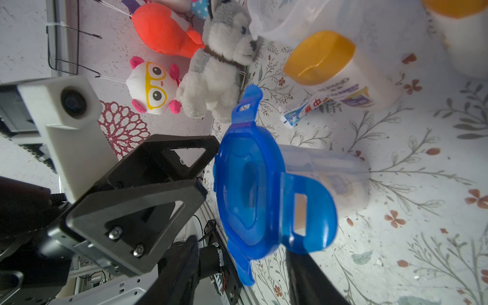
end effector lateral offset to the plush husky (millimeters) = 74 left
L/R of the toothpaste tube w.r.t. gripper = right
